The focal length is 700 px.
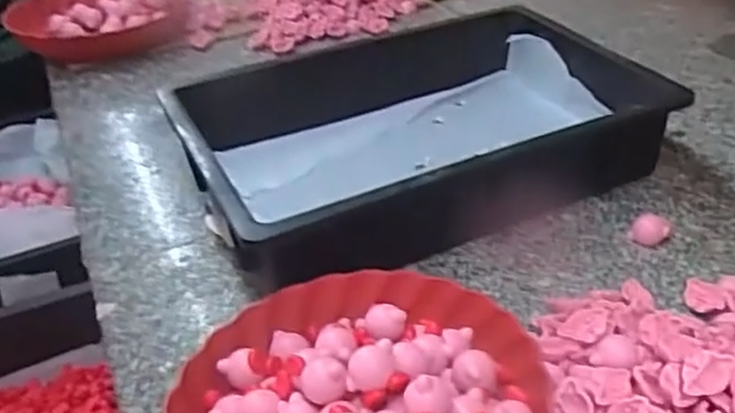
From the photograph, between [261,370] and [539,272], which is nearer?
[261,370]

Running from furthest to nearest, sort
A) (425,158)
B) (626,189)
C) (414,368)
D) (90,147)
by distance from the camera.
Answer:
(90,147), (425,158), (626,189), (414,368)

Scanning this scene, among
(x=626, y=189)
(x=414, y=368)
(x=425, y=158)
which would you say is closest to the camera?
(x=414, y=368)

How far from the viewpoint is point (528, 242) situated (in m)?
0.629

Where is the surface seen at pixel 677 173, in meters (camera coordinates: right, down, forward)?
(0.319, -0.035, 0.695)

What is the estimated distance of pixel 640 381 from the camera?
1.421 feet

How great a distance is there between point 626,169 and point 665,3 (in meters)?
0.532

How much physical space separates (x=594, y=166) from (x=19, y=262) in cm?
73.1

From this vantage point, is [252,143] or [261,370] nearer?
[261,370]

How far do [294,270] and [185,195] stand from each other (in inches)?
8.63

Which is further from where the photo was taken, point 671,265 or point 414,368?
point 671,265

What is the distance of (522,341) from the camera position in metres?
0.465

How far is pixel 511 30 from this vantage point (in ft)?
2.754

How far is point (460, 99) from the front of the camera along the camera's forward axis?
33.82 inches

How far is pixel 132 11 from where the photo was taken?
109.4 centimetres

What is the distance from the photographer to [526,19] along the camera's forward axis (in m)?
0.829

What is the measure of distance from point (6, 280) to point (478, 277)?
64.2 centimetres

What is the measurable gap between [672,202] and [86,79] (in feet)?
2.502

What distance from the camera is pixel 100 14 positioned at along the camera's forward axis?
3.595 ft

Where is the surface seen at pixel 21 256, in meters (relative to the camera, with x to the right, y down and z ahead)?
(-0.444, 0.070, 0.982)

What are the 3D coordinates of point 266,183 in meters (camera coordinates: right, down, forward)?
(-0.099, -0.021, 0.736)

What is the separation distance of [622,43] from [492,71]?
22.1 centimetres

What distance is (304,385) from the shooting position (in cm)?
43.1
